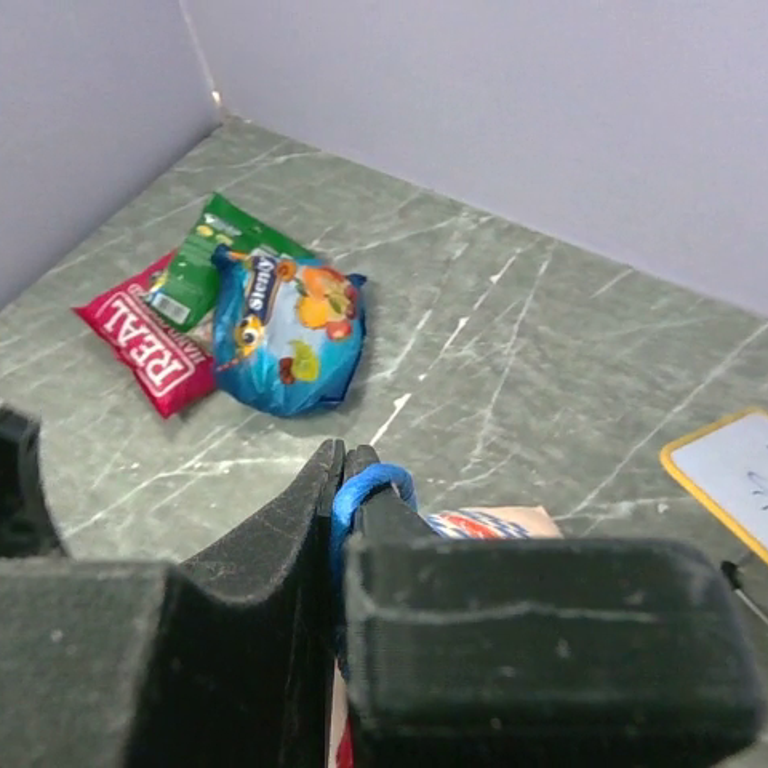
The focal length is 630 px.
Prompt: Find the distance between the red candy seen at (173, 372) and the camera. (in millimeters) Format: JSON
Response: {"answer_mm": 650}

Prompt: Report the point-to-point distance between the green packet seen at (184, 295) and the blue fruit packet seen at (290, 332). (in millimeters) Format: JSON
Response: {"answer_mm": 124}

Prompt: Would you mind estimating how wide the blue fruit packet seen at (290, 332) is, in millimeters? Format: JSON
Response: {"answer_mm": 156}

